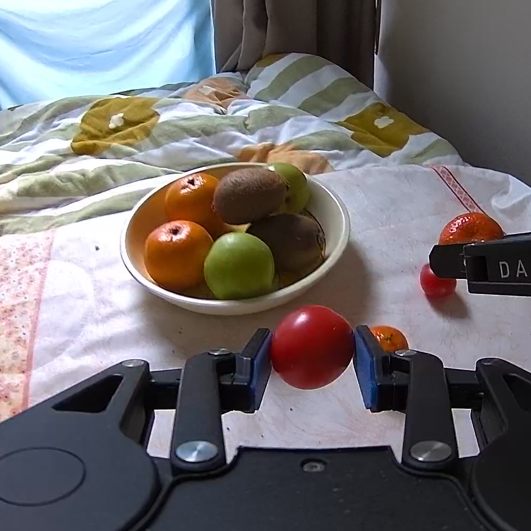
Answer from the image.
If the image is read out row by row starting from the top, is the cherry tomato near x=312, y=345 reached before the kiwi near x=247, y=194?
No
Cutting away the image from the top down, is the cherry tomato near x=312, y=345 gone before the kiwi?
No
